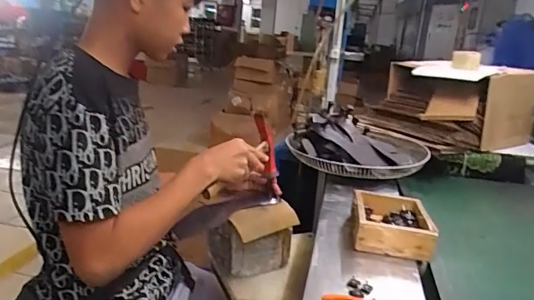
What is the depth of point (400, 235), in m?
0.890
